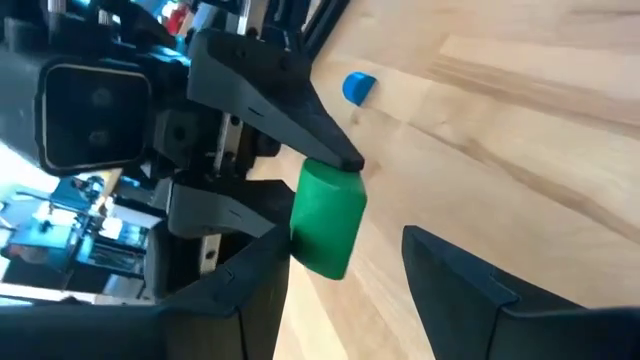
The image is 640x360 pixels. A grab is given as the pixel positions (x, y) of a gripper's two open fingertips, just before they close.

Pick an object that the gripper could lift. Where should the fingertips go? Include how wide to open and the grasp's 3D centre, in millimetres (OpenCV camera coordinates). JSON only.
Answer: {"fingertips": [[346, 109], [371, 68]], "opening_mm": 57, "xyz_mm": [45, -115, 398]}

